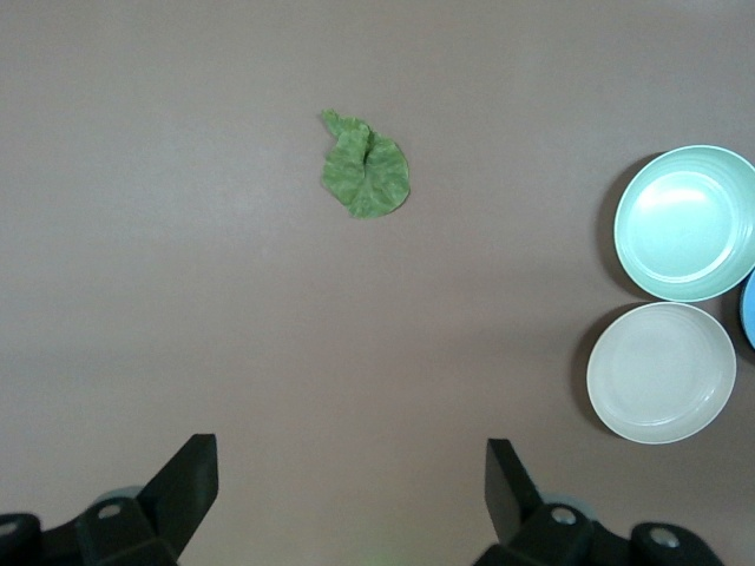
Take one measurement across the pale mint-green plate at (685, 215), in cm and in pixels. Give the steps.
Physical span ≈ 19.5 cm
Opposite edges: (684, 147), (684, 301)
Span in pixels = 301 − 147 = 154 px
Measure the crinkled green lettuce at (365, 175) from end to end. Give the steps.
Physical span ≈ 11.7 cm
Opposite edges: (365, 124), (365, 217)
Span in pixels = 217 − 124 = 93 px
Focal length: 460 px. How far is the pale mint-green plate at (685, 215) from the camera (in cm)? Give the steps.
Depth = focal length × physical span ÷ span in pixels = 460 × 19.5 ÷ 154 = 58.2 cm
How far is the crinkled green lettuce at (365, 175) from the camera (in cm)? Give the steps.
Depth = focal length × physical span ÷ span in pixels = 460 × 11.7 ÷ 93 = 57.9 cm
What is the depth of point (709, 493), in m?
0.656
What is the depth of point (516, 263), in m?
0.612
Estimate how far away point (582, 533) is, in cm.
10.0
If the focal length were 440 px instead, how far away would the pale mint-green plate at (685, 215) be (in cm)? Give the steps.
Depth = focal length × physical span ÷ span in pixels = 440 × 19.5 ÷ 154 = 55.7 cm
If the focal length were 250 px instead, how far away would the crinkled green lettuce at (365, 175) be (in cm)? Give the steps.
Depth = focal length × physical span ÷ span in pixels = 250 × 11.7 ÷ 93 = 31.5 cm
